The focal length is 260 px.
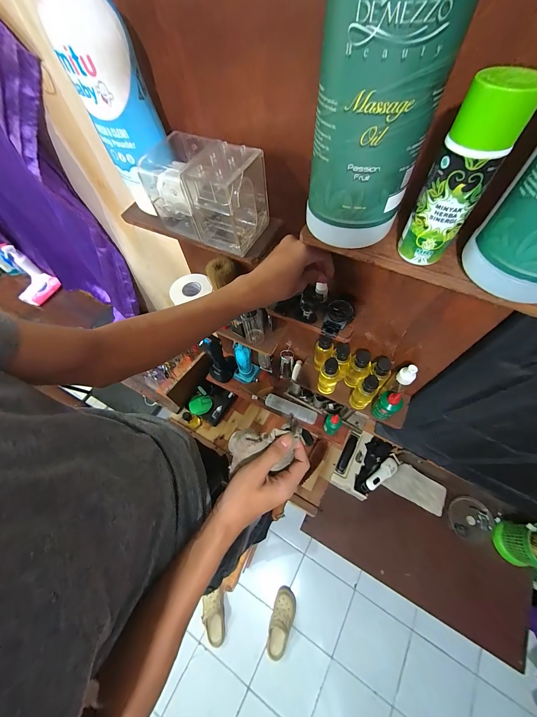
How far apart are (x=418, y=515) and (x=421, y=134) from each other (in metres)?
1.085

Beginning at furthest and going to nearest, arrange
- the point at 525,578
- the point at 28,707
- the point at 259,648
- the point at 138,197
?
the point at 259,648 > the point at 525,578 > the point at 138,197 > the point at 28,707

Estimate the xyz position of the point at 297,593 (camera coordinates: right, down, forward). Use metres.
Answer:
(0.176, 1.430, 1.587)

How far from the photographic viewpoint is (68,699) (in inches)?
6.20

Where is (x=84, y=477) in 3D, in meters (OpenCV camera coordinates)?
(-0.166, 0.108, 0.236)

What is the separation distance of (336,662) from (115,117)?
204.9 centimetres

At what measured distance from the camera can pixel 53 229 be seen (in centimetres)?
85.8

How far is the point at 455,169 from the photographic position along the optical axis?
0.179m

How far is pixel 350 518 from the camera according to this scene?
3.073 ft

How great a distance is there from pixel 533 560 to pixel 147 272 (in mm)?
1335

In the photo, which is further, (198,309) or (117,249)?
(117,249)

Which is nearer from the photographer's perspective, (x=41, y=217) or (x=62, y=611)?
(x=62, y=611)

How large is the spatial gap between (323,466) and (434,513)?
1.438 feet

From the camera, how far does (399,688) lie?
1203 mm

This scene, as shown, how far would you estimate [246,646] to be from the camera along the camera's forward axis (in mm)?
1289

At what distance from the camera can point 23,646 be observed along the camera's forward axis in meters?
0.149

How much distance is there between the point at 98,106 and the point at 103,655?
555 millimetres

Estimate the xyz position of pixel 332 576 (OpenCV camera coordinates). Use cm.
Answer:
(38.1, 128.8, 154.7)

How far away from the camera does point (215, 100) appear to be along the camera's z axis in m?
0.286

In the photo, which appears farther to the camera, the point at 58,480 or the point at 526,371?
the point at 526,371

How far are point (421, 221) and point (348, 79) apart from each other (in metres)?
0.111

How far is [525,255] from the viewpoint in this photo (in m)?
0.186

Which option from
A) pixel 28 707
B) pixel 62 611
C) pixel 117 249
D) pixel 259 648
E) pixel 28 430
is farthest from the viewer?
pixel 259 648
